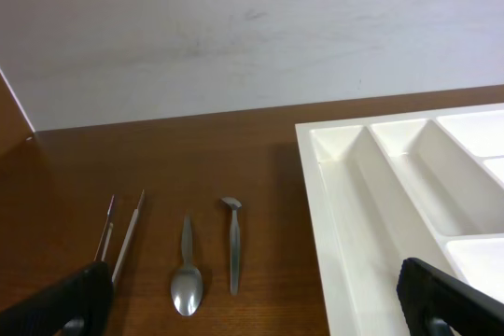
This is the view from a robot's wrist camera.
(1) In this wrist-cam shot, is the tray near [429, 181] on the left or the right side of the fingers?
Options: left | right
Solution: right
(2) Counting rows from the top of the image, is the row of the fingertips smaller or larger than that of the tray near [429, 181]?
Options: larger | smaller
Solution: larger
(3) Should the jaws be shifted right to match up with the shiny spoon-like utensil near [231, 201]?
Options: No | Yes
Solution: No
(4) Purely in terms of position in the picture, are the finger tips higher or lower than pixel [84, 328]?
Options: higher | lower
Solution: higher
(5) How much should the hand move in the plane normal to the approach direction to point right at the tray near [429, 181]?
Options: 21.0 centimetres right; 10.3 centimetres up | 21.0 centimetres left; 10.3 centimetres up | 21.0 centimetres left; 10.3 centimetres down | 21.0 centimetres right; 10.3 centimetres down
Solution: 21.0 centimetres right; 10.3 centimetres down
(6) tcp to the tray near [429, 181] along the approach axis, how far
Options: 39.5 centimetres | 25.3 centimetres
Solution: 25.3 centimetres
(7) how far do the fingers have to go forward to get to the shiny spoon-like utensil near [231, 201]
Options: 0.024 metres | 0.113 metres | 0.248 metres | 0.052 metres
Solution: 0.248 metres
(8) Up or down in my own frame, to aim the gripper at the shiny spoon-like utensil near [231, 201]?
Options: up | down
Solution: down
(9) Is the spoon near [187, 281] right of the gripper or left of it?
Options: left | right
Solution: left
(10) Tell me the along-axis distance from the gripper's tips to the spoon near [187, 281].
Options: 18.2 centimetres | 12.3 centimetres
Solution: 12.3 centimetres
